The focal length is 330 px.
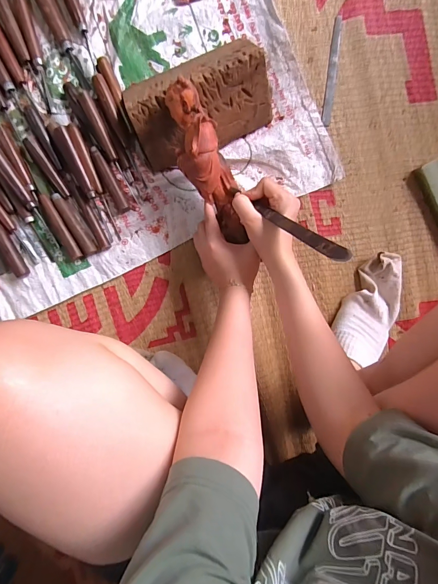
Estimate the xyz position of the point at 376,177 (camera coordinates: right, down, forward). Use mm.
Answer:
(259, -189, 550)

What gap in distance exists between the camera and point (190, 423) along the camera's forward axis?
0.982 ft

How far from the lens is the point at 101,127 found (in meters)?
0.50

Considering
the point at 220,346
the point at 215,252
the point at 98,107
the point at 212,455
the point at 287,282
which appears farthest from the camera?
the point at 98,107

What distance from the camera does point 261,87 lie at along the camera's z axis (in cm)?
48.8

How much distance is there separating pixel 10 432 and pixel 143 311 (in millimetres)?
353

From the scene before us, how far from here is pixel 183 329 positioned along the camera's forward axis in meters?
0.57

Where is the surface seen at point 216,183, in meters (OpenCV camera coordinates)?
(-0.003, -0.149, 0.456)

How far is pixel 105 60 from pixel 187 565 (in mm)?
625

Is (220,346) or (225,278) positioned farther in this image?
(225,278)

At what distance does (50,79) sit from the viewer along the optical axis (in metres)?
0.52

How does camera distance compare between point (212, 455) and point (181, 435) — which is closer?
point (212, 455)

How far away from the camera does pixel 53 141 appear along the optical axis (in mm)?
519

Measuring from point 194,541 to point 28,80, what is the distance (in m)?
0.64

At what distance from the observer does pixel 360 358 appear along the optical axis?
52.7 centimetres

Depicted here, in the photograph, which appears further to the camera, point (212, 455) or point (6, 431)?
point (212, 455)

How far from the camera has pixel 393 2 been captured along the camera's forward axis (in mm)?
521

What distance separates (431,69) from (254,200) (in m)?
0.40

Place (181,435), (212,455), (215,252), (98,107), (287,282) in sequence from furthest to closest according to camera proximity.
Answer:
1. (98,107)
2. (215,252)
3. (287,282)
4. (181,435)
5. (212,455)

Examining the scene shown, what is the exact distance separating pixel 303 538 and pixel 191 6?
68.4cm

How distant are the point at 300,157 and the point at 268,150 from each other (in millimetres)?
54

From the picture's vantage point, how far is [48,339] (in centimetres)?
25.6

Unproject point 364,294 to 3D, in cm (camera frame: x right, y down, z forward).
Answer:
(24.0, 0.4, 54.9)
